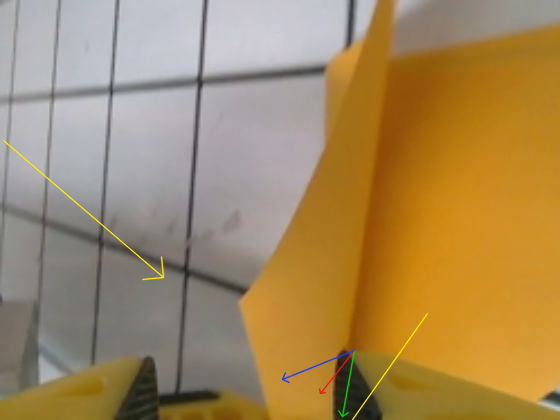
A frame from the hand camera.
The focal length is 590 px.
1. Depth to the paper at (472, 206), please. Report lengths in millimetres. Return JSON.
{"answer_mm": 195}
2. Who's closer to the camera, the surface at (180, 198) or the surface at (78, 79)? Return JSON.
{"answer": "surface at (180, 198)"}
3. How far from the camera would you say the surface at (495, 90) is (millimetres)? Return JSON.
{"answer_mm": 188}
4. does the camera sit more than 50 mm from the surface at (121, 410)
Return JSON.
{"answer": true}
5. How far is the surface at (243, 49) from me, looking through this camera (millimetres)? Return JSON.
{"answer_mm": 278}
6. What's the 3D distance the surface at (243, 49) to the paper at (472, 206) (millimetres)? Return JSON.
{"answer_mm": 138}
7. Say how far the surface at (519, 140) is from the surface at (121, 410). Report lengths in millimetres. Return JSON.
{"answer_mm": 150}
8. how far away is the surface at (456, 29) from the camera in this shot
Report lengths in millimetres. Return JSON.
{"answer_mm": 197}
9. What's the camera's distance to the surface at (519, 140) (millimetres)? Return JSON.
{"answer_mm": 183}
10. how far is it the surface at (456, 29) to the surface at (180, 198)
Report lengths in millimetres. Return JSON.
{"answer_mm": 172}
